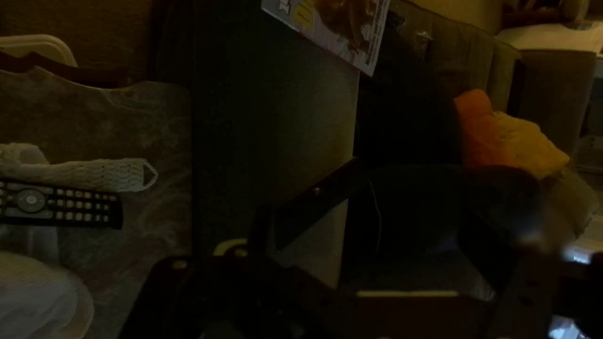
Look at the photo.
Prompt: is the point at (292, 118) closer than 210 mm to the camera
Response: Nope.

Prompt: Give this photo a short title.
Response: Dim living room from a gripper

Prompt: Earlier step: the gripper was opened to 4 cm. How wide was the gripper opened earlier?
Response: 4 cm

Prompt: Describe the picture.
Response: A dimly lit room seen past a dark gripper, with a remote and a white knitted or woven item on a surface at left, a printed sheet or magazine at the top, and orange and yellow items on what looks like a couch at right.

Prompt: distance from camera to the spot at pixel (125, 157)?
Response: About 461 mm.

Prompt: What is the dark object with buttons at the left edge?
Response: A remote control

